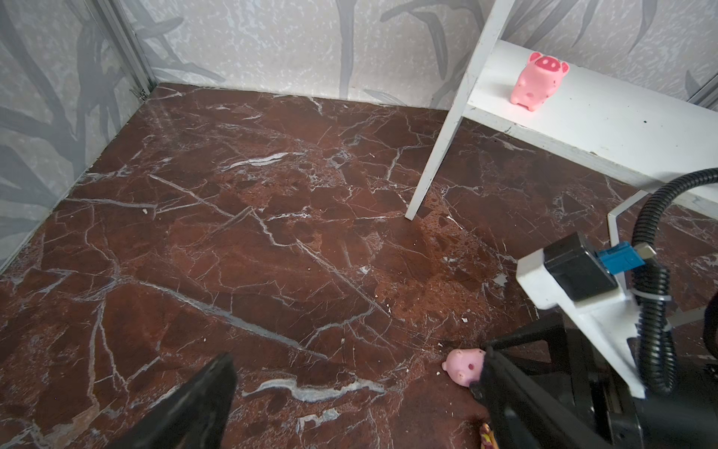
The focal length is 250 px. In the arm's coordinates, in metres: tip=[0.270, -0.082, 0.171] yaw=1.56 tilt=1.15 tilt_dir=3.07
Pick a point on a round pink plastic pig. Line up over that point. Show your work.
Round pink plastic pig: at (464, 365)
Where the gripper would land: (330, 410)
Error right in the picture ≈ 0.123 m
Error up in the picture ≈ 0.031 m
Picture right, in the arm's axes = (cos(yaw), sin(yaw)) = (cos(1.56), sin(1.56)) = (0.011, 1.000)
Picture up, in the arm's axes = (-sin(yaw), cos(yaw)) = (-1.000, 0.011)
Move = error right × picture right + error up × picture up = 0.123 × (0.011, 1.000) + 0.031 × (-1.000, 0.011) = (-0.030, 0.123) m
New position = tip + move = (0.270, -0.082) + (-0.030, 0.123) = (0.240, 0.041) m
Length of the move = √((-0.030)² + 0.123²) = 0.127 m
Already lined up (within 0.02 m)? 0.127 ≥ 0.02, so no
